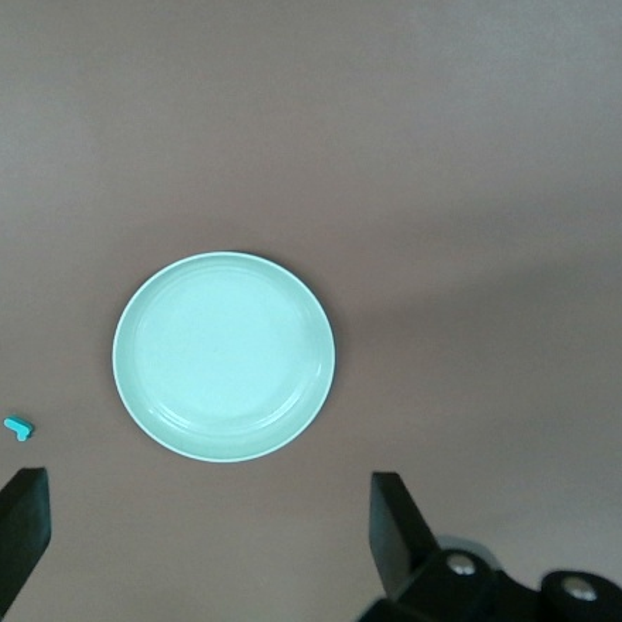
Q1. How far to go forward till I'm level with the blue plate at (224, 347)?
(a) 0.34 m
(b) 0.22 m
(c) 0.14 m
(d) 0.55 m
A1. (a) 0.34 m

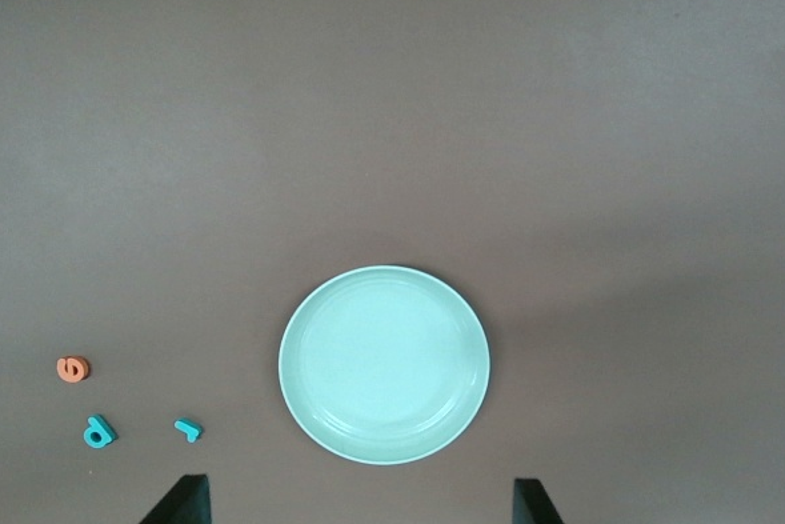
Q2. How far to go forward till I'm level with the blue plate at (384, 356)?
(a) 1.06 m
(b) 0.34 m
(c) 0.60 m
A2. (b) 0.34 m

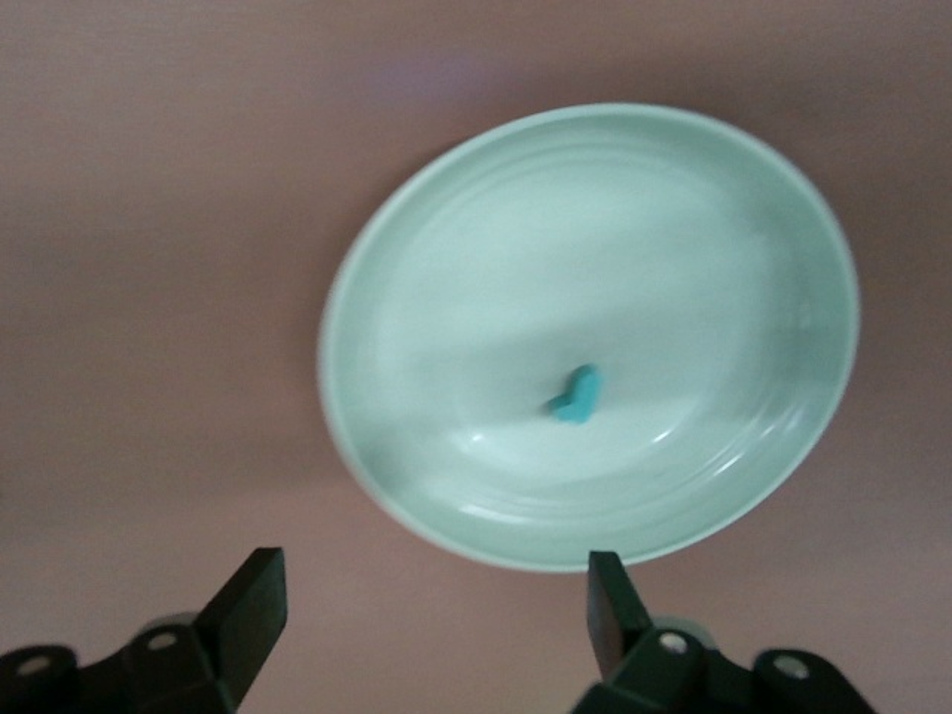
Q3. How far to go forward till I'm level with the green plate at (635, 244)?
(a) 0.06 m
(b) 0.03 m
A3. (a) 0.06 m

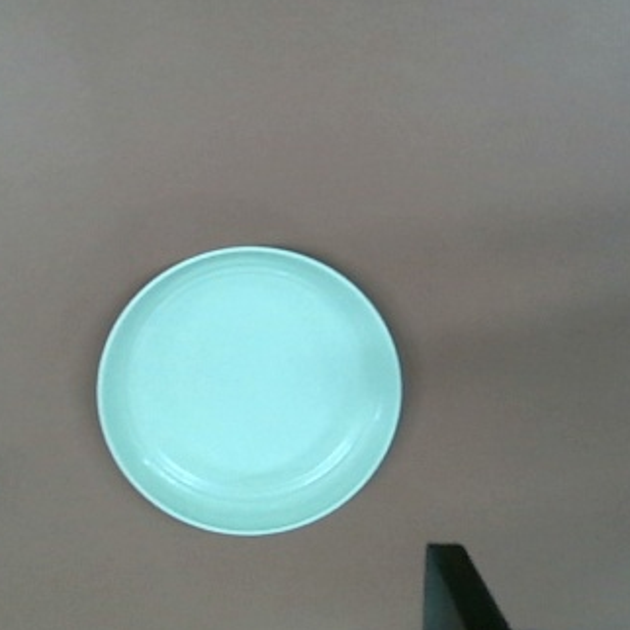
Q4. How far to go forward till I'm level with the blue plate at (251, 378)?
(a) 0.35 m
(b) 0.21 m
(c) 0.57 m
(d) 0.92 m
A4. (a) 0.35 m

